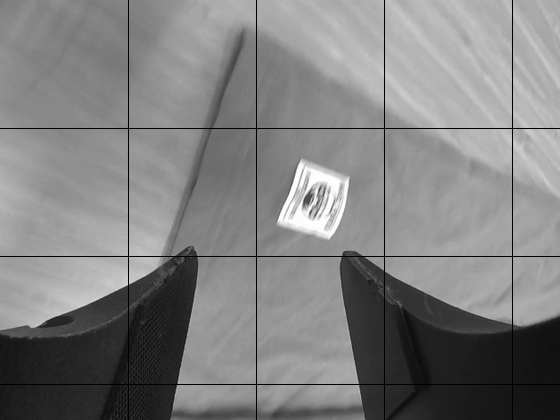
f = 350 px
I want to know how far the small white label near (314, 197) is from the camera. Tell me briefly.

Somewhere near 220 mm.

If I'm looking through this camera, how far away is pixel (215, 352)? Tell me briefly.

Somewhere near 218 mm.

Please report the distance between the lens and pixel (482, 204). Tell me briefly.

Its depth is about 283 mm.

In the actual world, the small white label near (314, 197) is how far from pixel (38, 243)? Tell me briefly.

About 149 mm.

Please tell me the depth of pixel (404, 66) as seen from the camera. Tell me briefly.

Estimated at 224 mm.

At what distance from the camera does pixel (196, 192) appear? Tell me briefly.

I'd say 191 mm.

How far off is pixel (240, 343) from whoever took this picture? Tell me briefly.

It's roughly 223 mm from the lens.

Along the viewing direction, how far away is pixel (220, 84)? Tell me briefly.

I'd say 183 mm.

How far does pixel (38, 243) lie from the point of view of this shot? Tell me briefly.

I'd estimate 166 mm.

